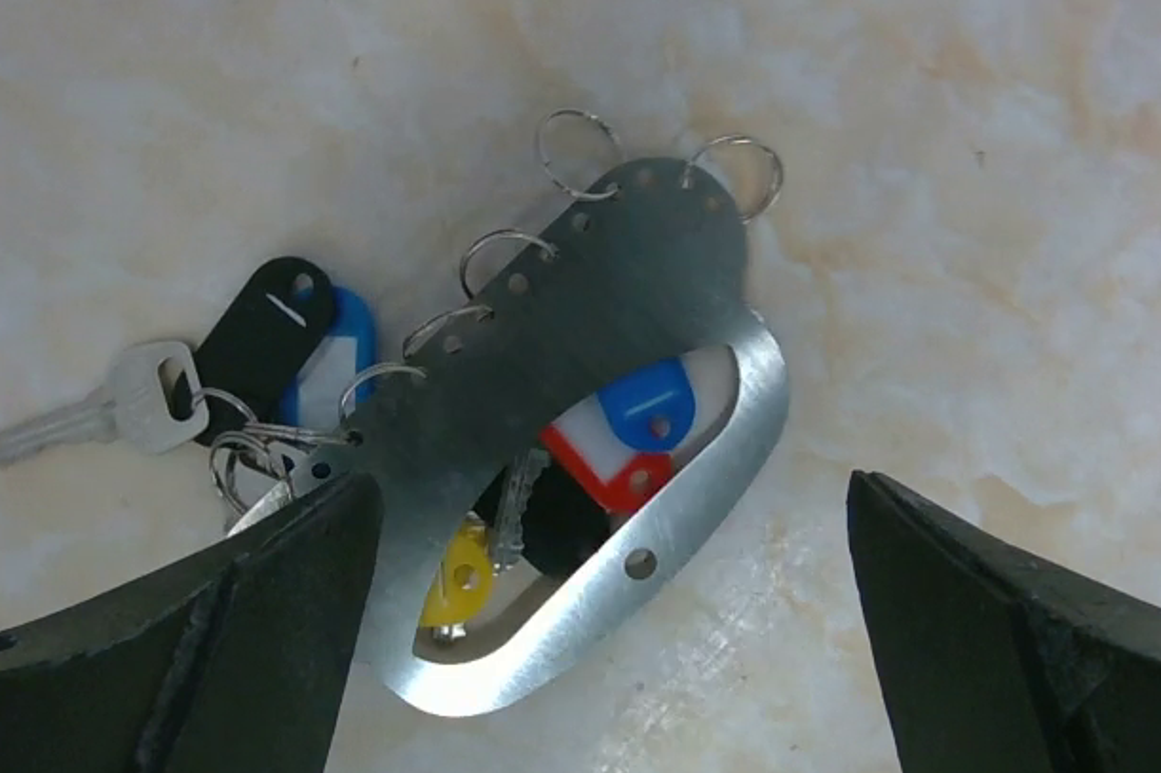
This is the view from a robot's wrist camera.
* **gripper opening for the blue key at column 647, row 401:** 22 millimeters
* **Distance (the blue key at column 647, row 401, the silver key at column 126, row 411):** 121 millimeters
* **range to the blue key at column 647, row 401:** 198 millimeters
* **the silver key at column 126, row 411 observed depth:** 188 millimeters
